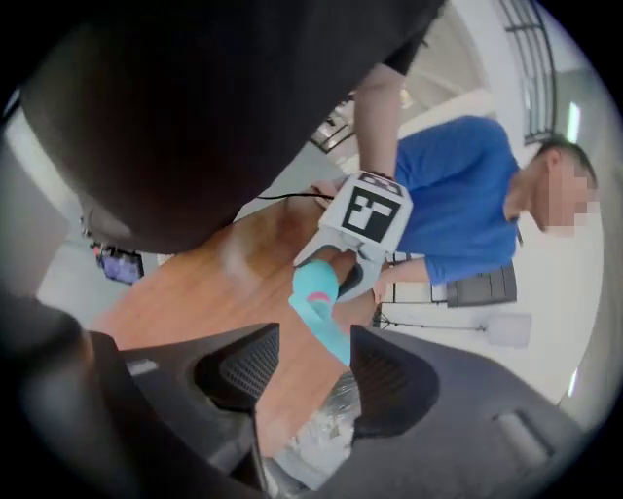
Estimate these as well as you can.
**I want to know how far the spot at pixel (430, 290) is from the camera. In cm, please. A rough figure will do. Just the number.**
124

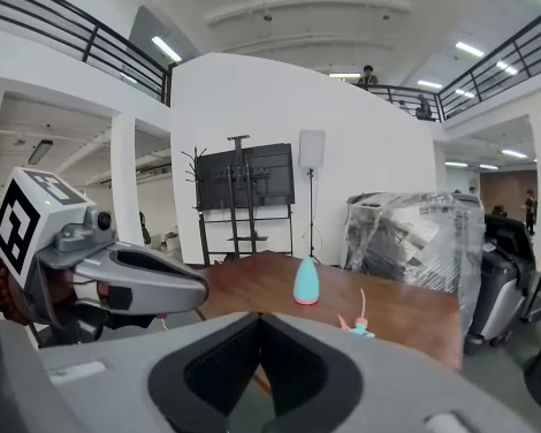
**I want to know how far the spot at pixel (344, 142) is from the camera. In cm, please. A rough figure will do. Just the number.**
186

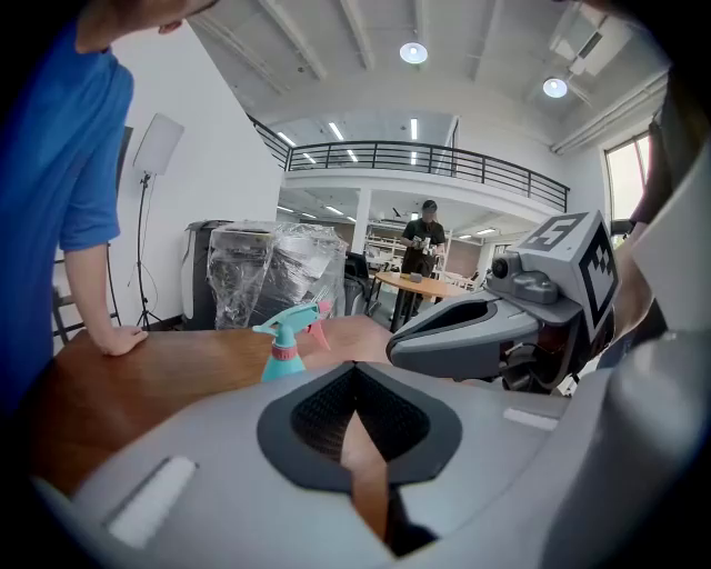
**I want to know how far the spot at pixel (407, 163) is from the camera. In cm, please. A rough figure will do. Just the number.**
323

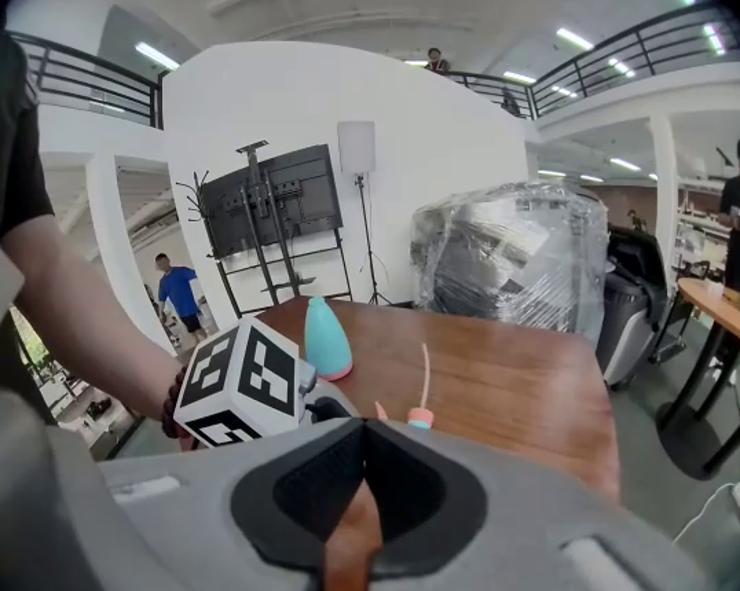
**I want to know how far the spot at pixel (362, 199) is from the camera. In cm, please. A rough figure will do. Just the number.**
160

